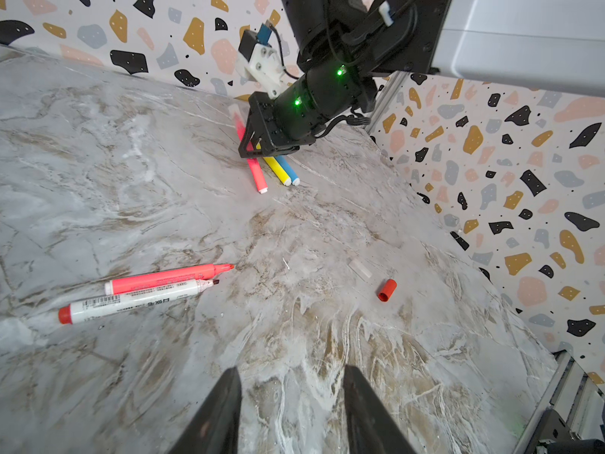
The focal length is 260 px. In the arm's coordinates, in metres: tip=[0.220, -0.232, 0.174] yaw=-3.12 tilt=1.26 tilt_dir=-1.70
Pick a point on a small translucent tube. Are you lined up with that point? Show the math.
Small translucent tube: pixel (359, 269)
Where the gripper would land if it went straight down: (203, 448)
Error right in the picture ≈ 0.192 m
Error up in the picture ≈ 0.217 m
Picture right, in the arm's axes = (cos(yaw), sin(yaw)) = (cos(-3.12), sin(-3.12)) = (-1.000, -0.022)
Picture up, in the arm's axes = (-sin(yaw), cos(yaw)) = (0.022, -1.000)
Move = error right × picture right + error up × picture up = 0.192 × (-1.000, -0.022) + 0.217 × (0.022, -1.000) = (-0.187, -0.221) m
New position = tip + move = (0.220, -0.232) + (-0.187, -0.221) = (0.033, -0.453) m
Distance to move = √((-0.187)² + (-0.221)²) = 0.289 m
Lined up (within 0.02 m)? 0.289 ≥ 0.02, so no
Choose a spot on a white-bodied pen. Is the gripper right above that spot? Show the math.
White-bodied pen: pixel (131, 300)
Where the gripper would land if it went straight down: (203, 448)
Error right in the picture ≈ -0.087 m
Error up in the picture ≈ 0.095 m
Picture right, in the arm's axes = (cos(yaw), sin(yaw)) = (cos(-3.12), sin(-3.12)) = (-1.000, -0.022)
Picture up, in the arm's axes = (-sin(yaw), cos(yaw)) = (0.022, -1.000)
Move = error right × picture right + error up × picture up = -0.087 × (-1.000, -0.022) + 0.095 × (0.022, -1.000) = (0.089, -0.093) m
New position = tip + move = (0.220, -0.232) + (0.089, -0.093) = (0.309, -0.325) m
Distance to move = √(0.089² + (-0.093)²) = 0.129 m
Lined up (within 0.02 m)? 0.129 ≥ 0.02, so no
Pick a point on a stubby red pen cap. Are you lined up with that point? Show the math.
Stubby red pen cap: pixel (387, 290)
Where the gripper would land if it went straight down: (203, 448)
Error right in the picture ≈ 0.229 m
Error up in the picture ≈ 0.185 m
Picture right, in the arm's axes = (cos(yaw), sin(yaw)) = (cos(-3.12), sin(-3.12)) = (-1.000, -0.022)
Picture up, in the arm's axes = (-sin(yaw), cos(yaw)) = (0.022, -1.000)
Move = error right × picture right + error up × picture up = 0.229 × (-1.000, -0.022) + 0.185 × (0.022, -1.000) = (-0.225, -0.190) m
New position = tip + move = (0.220, -0.232) + (-0.225, -0.190) = (-0.005, -0.422) m
Distance to move = √((-0.225)² + (-0.190)²) = 0.294 m
Lined up (within 0.02 m)? 0.294 ≥ 0.02, so no
